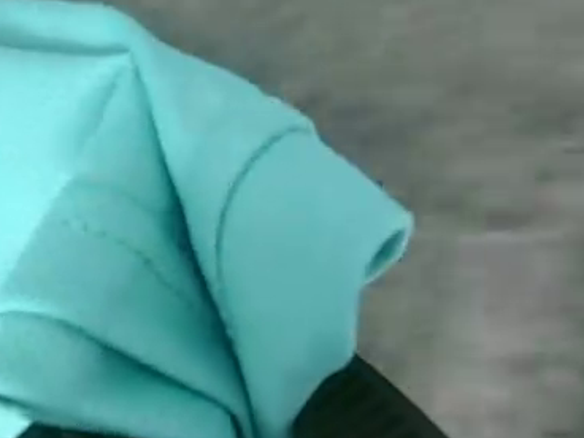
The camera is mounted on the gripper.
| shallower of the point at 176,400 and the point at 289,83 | point at 176,400 |
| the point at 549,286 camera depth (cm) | 16.4 |
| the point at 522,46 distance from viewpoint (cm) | 14.1 |
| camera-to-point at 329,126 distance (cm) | 14.8 |
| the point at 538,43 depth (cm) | 14.0 |
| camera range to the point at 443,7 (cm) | 13.8 |
